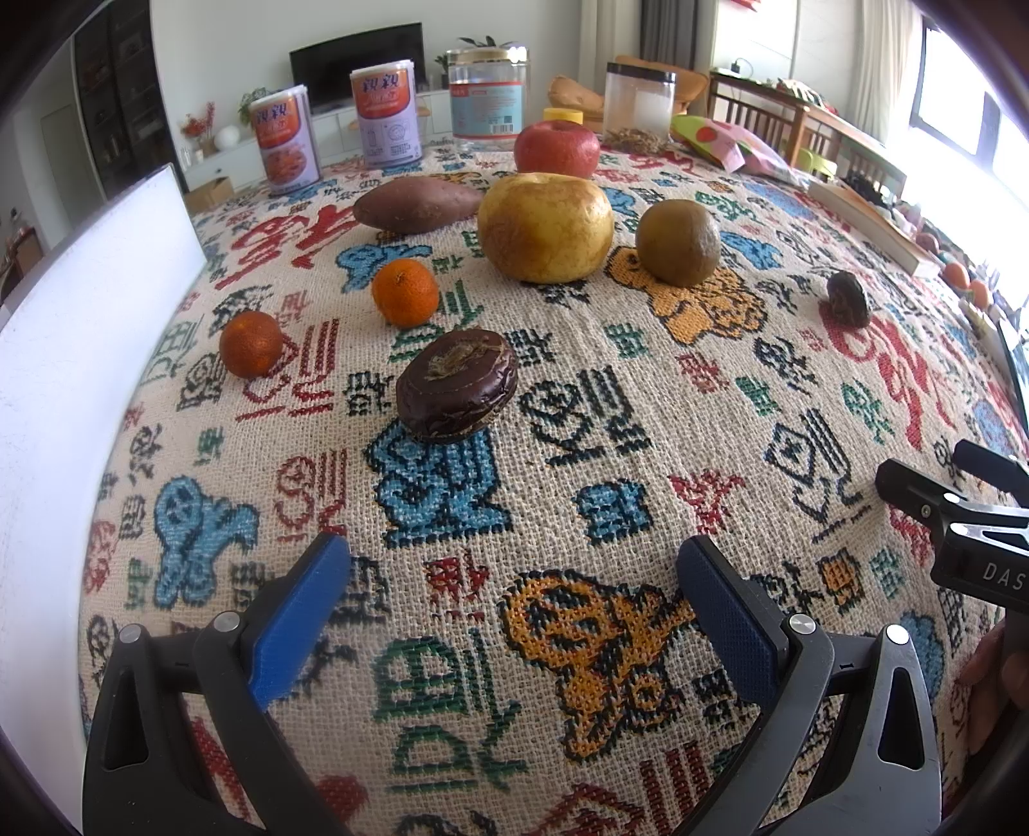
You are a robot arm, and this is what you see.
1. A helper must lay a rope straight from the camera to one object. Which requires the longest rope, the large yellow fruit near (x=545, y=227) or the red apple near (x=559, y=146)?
the red apple
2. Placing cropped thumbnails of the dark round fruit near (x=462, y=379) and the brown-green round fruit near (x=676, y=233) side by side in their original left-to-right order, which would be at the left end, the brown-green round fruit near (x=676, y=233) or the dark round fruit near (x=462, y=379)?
the dark round fruit
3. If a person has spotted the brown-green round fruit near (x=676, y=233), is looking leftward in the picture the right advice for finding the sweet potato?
yes
